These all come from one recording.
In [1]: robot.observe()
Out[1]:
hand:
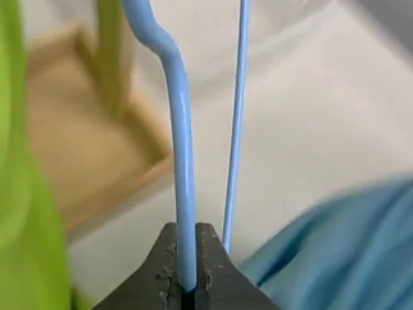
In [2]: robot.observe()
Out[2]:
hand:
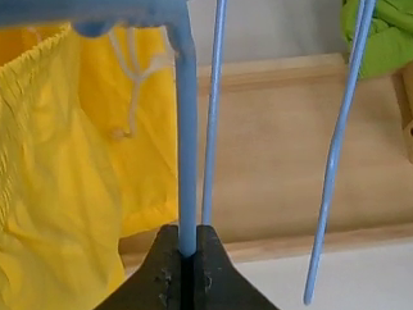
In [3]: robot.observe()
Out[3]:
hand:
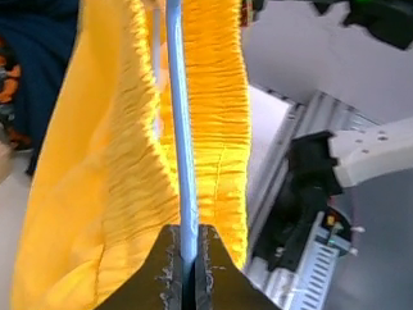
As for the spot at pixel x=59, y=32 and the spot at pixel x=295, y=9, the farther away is the spot at pixel x=295, y=9.
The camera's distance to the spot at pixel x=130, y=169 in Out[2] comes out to 59.4cm.
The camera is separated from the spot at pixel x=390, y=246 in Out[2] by 60.3cm.
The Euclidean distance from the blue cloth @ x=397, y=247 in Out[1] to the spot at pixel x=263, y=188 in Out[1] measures 42.4cm.
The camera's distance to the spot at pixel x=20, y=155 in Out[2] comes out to 26.3cm.
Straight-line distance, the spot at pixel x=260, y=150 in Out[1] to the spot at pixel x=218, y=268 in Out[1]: 56.8cm.
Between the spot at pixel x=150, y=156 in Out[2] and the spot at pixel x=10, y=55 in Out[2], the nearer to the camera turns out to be the spot at pixel x=10, y=55 in Out[2].
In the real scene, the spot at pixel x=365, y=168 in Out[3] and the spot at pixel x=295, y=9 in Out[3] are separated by 38.3cm, point to point.
